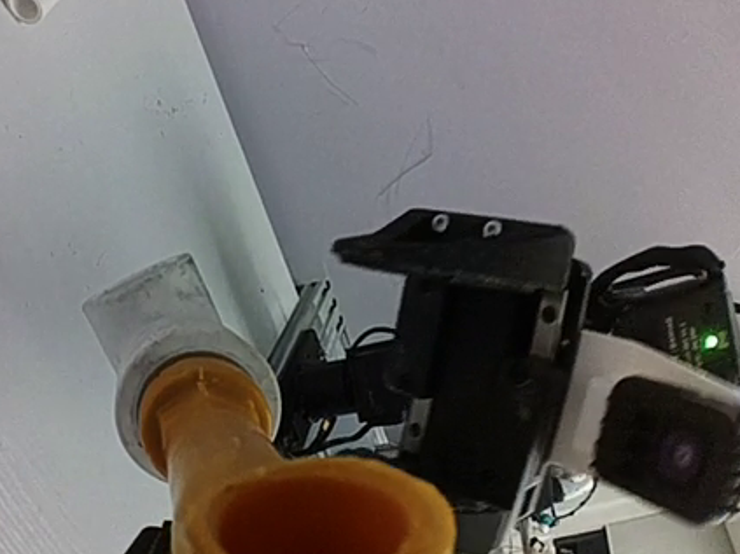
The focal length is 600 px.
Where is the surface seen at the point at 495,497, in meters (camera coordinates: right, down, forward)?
(0.047, 0.079, 0.202)

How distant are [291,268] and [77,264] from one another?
1.420 feet

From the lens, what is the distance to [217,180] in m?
0.622

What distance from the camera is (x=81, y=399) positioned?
0.355m

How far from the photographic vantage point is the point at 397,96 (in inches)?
27.22

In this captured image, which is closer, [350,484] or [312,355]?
[350,484]

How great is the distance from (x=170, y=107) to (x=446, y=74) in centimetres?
32.3

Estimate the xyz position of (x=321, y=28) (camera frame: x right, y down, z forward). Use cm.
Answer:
(-5.4, -29.5, 66.6)

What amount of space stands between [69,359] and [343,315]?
1.657 ft

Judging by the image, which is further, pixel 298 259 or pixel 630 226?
pixel 298 259

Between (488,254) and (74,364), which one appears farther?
(74,364)

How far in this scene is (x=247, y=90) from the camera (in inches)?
27.77

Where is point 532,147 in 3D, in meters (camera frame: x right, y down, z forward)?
(0.200, -0.154, 0.697)

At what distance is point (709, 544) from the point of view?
4564 millimetres

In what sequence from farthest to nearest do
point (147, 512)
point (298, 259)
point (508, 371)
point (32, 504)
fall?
point (298, 259), point (147, 512), point (32, 504), point (508, 371)

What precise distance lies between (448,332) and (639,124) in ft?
1.884

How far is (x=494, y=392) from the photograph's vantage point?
211mm

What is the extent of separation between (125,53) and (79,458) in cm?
35.9

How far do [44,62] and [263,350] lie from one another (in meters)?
0.379

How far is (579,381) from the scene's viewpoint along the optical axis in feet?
0.672

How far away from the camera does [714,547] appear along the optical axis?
4.508 m

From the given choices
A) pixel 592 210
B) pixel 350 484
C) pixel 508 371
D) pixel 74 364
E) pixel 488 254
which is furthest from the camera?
pixel 592 210

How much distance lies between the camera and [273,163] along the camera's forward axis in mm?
742
